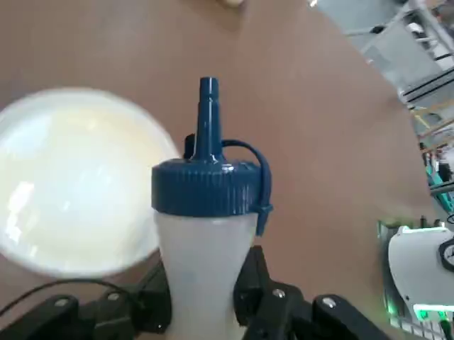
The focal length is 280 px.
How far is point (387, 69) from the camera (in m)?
3.094
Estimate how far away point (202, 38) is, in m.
0.450
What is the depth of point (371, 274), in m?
0.495
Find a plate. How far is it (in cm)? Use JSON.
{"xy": [75, 184], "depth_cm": 26.3}
